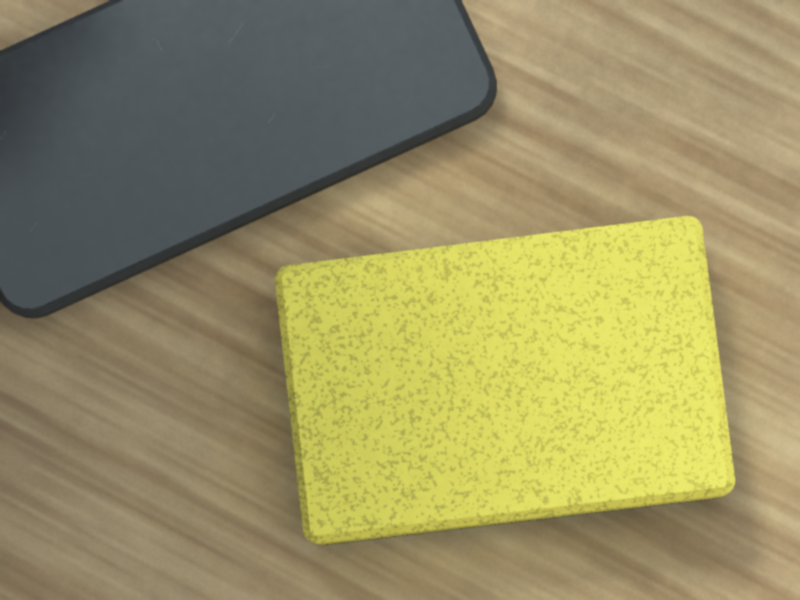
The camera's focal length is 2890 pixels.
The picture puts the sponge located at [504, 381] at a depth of seventy-three centimetres.
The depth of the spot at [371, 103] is seventy-six centimetres.
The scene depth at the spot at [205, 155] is seventy-six centimetres.
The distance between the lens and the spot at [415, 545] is seventy-five centimetres.
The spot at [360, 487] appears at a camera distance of seventy-three centimetres.
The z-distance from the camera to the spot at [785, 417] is seventy-five centimetres.
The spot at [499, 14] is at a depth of seventy-seven centimetres.
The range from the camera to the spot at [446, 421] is seventy-three centimetres.
